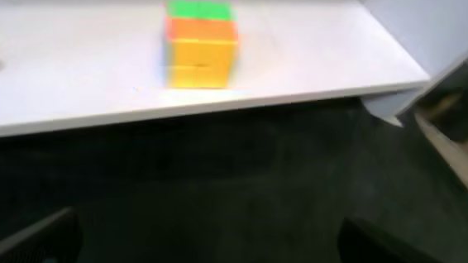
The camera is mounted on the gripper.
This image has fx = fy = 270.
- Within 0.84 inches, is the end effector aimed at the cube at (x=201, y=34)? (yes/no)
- No
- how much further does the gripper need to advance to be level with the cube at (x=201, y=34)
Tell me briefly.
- Approx. 5.1 inches.
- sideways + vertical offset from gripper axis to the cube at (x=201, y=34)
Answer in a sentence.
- Go 0.4 inches to the left and 1.7 inches up.
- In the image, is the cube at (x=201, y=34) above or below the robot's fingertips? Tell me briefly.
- The cube at (x=201, y=34) appears above the robot's fingertips in the image.
